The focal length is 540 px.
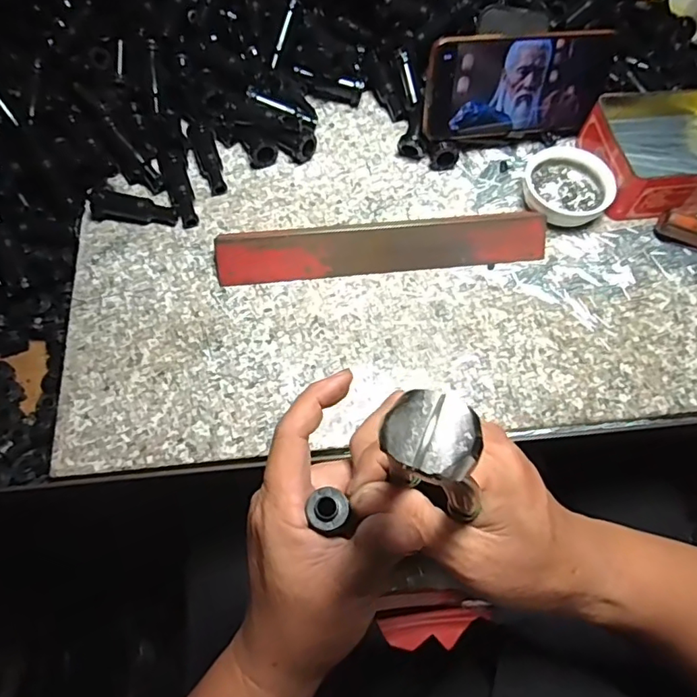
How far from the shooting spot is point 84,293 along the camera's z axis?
415 mm

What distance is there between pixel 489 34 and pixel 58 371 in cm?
41.9

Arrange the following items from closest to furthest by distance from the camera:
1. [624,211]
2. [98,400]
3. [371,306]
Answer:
[98,400] → [371,306] → [624,211]

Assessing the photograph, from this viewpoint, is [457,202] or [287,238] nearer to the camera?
[287,238]

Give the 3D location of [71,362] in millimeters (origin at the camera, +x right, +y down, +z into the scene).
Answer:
(-198, 10, 389)

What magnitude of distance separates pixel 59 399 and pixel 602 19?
1.857ft

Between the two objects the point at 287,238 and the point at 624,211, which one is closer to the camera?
the point at 287,238

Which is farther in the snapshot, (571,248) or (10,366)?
(571,248)

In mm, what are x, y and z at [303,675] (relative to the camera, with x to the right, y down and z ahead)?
(-20, 144, 239)

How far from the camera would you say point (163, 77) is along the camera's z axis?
0.474m

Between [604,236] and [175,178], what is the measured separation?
14.36 inches

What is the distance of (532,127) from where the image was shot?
492 millimetres

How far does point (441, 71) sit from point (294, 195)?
0.155 m

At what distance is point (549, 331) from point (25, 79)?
48.2 cm

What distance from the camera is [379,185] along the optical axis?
1.566 feet

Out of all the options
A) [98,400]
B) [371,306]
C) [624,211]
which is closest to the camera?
[98,400]

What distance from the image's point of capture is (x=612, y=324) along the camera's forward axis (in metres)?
0.422

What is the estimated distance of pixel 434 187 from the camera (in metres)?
0.479

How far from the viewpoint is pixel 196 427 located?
369 mm

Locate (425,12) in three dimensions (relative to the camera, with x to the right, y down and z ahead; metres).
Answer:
(0.069, -0.301, 0.487)

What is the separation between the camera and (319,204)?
465 millimetres

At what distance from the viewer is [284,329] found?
16.02 inches

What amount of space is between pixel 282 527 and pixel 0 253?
1.089 feet
